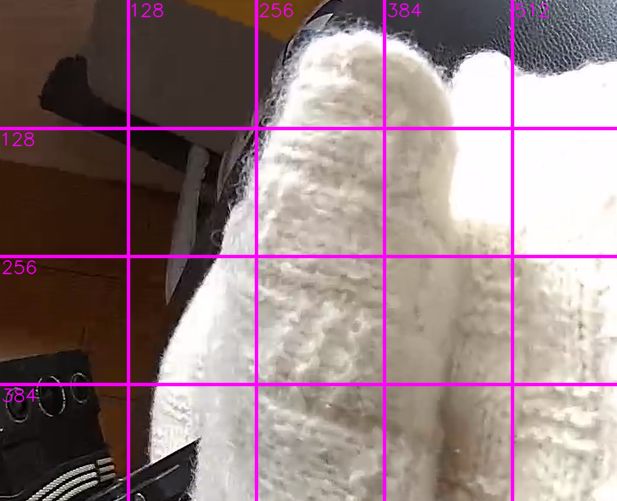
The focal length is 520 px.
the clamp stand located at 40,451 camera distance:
22.4 cm
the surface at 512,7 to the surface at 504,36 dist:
1.7 cm
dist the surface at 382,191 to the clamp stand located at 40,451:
22.9 cm
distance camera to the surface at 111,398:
137.3 cm
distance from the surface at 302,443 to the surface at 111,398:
146.0 cm
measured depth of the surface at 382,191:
8.4 cm
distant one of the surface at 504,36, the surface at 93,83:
the surface at 93,83
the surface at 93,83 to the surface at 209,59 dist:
36.2 cm
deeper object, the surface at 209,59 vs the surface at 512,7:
the surface at 209,59
